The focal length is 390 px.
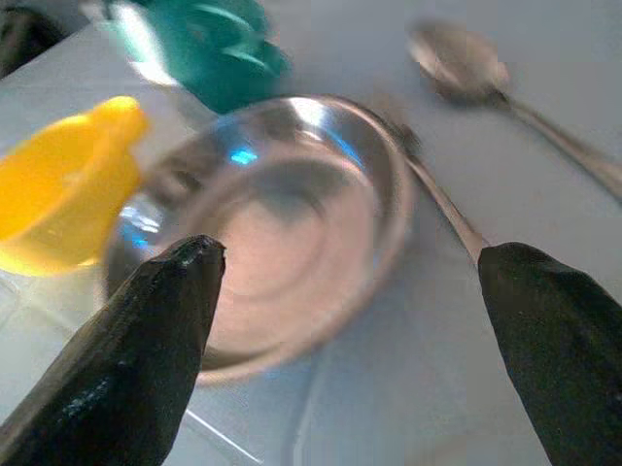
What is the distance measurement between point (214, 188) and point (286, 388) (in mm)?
137

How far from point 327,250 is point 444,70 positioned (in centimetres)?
12.3

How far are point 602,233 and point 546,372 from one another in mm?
116

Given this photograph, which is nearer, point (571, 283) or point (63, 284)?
point (571, 283)

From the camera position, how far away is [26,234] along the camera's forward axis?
210 millimetres

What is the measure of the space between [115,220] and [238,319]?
10.7 centimetres

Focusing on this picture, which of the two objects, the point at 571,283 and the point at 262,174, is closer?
the point at 571,283

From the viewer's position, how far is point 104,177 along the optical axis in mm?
227

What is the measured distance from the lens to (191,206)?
24.6 centimetres

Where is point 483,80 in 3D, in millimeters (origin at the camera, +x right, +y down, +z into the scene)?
(95, -80, 216)

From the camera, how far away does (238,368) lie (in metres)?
0.167

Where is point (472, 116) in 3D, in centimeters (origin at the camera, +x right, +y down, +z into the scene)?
(8.8, -6.0, 21.4)

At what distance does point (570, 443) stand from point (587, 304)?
0.023 m

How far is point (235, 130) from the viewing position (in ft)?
0.830

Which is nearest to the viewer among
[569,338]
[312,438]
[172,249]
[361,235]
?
[569,338]

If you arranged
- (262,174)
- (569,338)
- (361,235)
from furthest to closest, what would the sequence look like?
(262,174), (361,235), (569,338)

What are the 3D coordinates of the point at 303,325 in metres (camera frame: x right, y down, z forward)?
(-0.003, 0.043, 0.173)

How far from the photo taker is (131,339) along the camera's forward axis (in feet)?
0.197

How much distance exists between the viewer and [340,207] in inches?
8.21

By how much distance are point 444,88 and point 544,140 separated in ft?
0.194

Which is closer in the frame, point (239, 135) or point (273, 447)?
point (273, 447)

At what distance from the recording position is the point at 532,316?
7.6 cm

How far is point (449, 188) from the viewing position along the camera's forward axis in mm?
193
